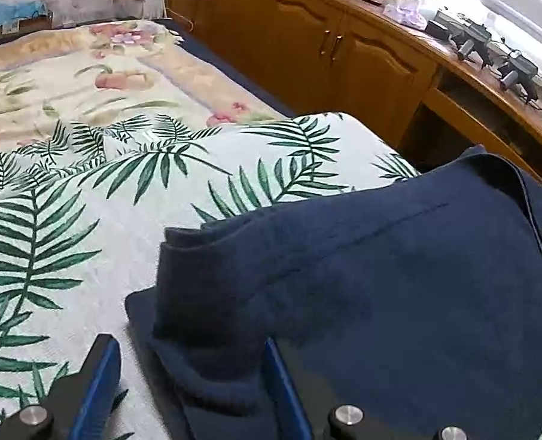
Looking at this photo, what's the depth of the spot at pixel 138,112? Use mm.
I'd estimate 722 millimeters.
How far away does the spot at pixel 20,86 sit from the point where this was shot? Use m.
Around 0.703 meters.
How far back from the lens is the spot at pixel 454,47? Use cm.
I'd say 109.7 centimeters.
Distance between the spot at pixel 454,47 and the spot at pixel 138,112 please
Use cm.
Close to 109.1 centimeters.
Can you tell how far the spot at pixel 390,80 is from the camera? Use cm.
113.4 centimeters.
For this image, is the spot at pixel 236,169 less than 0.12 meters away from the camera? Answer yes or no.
no
